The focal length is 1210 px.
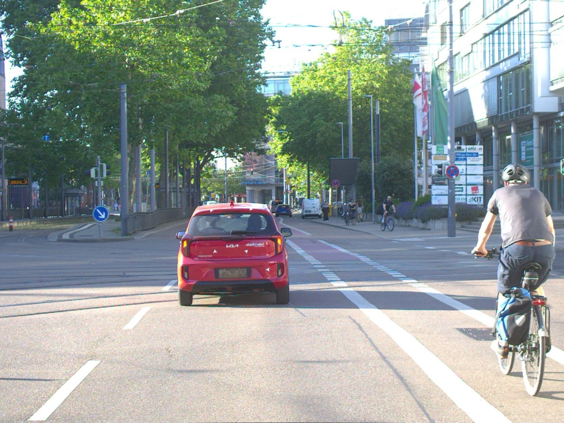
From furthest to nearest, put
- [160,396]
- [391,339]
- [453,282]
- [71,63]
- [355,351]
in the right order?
[71,63]
[453,282]
[391,339]
[355,351]
[160,396]

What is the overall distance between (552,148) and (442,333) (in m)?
61.4

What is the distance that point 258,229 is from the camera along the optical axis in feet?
54.5

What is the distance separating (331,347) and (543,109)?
65.2 m

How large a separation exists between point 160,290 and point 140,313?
4182mm

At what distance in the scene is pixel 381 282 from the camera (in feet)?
69.3

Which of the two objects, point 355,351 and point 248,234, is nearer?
point 355,351

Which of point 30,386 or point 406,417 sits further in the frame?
point 30,386

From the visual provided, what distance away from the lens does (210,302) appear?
1724cm

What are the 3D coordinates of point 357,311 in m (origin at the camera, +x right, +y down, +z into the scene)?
(0.98, 1.29, 15.64)

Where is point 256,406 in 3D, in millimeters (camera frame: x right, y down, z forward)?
(-183, 1376, 8557)

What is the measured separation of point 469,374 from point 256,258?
6.75 metres

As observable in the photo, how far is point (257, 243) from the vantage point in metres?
16.6

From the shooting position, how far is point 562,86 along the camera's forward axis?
6621cm

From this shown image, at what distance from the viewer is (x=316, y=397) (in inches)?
352

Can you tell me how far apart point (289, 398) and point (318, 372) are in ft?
4.16

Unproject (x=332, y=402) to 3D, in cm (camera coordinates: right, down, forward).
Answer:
(37, 138, 877)

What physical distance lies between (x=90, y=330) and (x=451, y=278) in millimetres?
9552

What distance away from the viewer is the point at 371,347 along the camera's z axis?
11679 millimetres

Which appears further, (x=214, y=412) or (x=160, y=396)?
(x=160, y=396)

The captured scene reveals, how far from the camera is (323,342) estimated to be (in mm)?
12176

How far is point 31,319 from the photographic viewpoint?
15077 mm

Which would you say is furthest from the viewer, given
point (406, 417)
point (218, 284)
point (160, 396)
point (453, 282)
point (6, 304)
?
point (453, 282)
